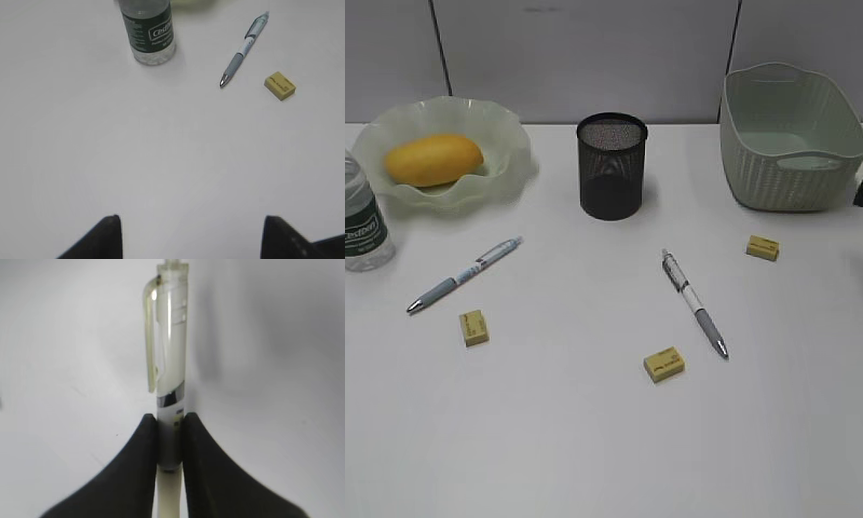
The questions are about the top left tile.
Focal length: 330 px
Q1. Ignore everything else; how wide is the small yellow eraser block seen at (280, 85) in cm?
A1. Just about 3.5 centimetres.

